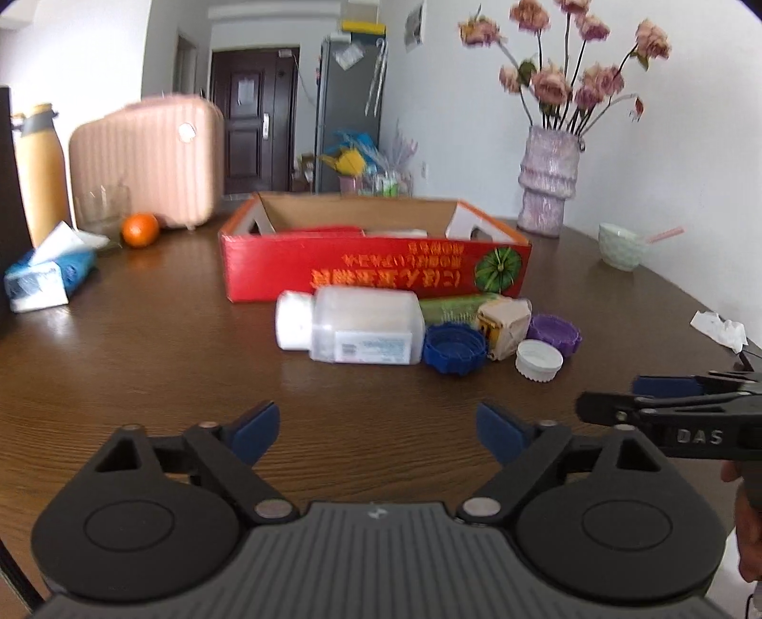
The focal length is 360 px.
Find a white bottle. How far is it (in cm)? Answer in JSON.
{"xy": [342, 325], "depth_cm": 25.8}
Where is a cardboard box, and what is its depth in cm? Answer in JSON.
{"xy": [419, 245], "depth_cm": 34.8}
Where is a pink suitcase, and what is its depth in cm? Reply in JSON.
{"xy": [160, 147], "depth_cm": 47.2}
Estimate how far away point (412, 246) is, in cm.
34.7
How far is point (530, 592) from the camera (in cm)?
3.6
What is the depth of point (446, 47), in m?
1.498
